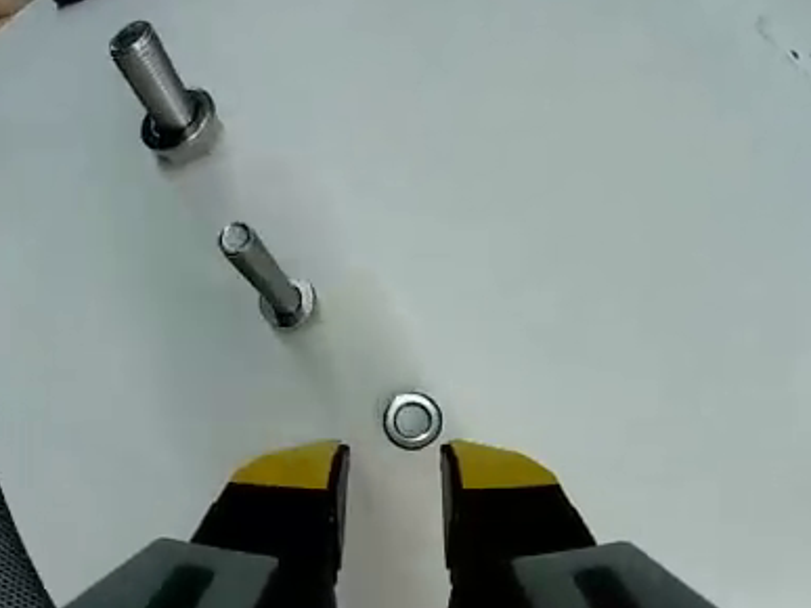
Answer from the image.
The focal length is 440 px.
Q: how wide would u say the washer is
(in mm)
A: ~20mm.
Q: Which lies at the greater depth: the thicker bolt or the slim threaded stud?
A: The thicker bolt.
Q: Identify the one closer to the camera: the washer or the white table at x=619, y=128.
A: The washer.
